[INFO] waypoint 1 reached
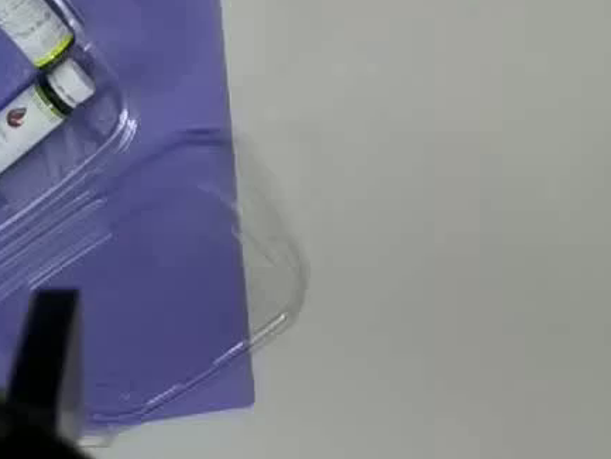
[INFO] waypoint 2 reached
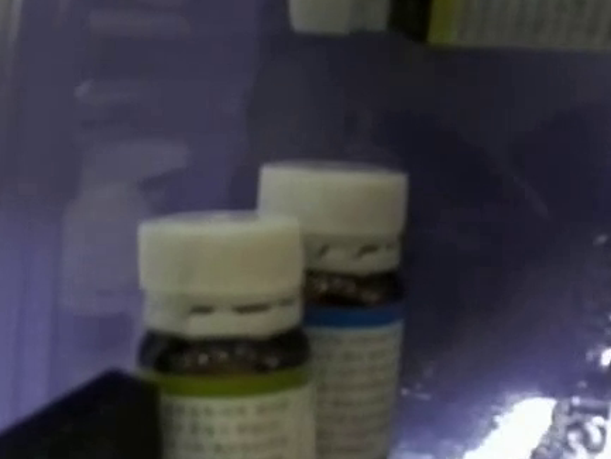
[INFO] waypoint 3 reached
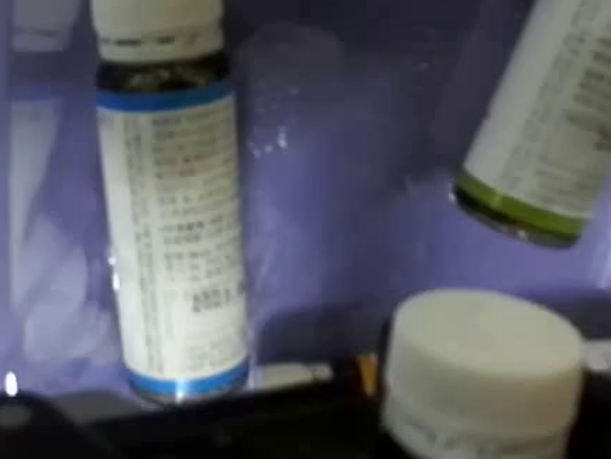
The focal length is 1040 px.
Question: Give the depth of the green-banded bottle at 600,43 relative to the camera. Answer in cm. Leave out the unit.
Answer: 17.8

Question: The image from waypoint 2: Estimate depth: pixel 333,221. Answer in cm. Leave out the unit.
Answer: 15.2

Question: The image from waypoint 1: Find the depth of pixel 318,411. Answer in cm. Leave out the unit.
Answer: 65.5

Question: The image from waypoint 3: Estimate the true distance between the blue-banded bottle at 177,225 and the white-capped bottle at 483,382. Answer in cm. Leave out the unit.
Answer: 6.9

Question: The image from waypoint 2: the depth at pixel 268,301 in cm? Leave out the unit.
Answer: 14.2

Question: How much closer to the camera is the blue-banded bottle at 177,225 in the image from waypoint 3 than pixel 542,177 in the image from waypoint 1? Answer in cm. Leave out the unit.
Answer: 43.0

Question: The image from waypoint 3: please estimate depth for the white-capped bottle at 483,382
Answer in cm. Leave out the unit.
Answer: 13.2

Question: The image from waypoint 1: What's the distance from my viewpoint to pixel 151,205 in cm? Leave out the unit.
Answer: 56.2

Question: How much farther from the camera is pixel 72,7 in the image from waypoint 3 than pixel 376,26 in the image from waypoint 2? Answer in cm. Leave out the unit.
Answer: 3.0

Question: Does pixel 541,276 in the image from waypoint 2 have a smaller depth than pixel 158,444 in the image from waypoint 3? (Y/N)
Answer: N.

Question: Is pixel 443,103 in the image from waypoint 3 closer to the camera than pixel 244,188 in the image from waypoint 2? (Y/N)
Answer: N.

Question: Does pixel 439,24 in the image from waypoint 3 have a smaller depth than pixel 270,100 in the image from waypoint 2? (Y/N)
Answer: N.

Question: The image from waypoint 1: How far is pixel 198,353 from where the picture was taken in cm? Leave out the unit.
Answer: 61.3

